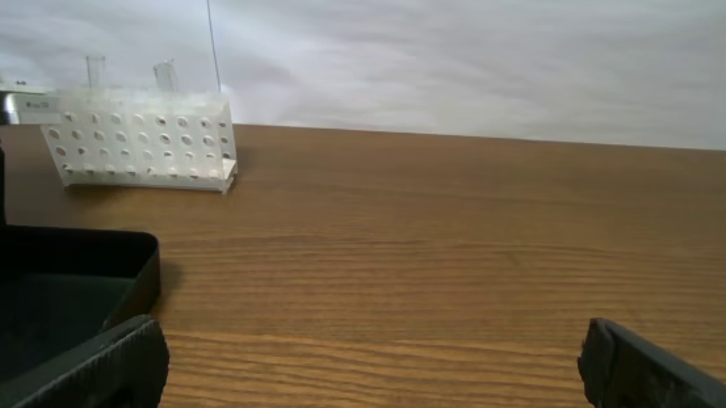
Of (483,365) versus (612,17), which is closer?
(483,365)

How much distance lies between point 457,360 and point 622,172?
1.319ft

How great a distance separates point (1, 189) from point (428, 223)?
35.1 centimetres

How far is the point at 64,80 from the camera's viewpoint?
0.60m

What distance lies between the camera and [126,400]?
0.09 m

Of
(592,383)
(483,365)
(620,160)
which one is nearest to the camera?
(592,383)

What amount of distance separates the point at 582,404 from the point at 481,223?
20.2 centimetres

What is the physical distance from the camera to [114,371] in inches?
3.21

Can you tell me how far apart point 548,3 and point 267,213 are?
42.2cm

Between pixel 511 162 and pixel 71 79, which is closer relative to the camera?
pixel 511 162

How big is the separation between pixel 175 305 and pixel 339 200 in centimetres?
19.9

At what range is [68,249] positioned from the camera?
339 millimetres

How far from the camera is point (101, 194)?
1.490 feet

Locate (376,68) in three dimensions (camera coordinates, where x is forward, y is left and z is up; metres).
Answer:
(0.580, -0.018, 0.181)

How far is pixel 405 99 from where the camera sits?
23.62 inches

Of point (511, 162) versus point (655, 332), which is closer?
point (655, 332)

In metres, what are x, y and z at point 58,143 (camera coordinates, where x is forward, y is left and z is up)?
(0.447, 0.313, 0.062)

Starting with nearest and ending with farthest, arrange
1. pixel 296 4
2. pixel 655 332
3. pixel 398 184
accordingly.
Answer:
pixel 655 332 < pixel 398 184 < pixel 296 4

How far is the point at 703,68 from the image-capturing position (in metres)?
0.55

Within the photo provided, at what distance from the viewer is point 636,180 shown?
534 millimetres

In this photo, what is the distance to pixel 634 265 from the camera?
0.39 meters

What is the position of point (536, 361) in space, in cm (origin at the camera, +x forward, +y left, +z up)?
(29.7, -12.2, -11.1)

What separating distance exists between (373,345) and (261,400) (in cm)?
8.3
